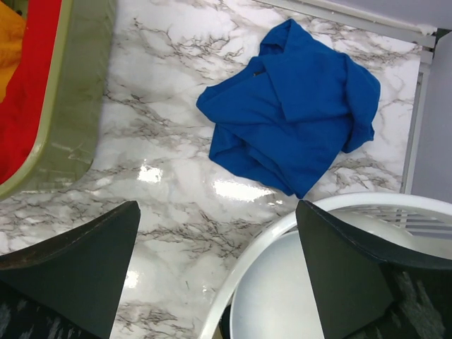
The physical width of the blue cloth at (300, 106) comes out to 0.22 m.
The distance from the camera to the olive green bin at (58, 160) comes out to 0.29 m.
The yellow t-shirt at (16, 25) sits 0.34 m from the camera.
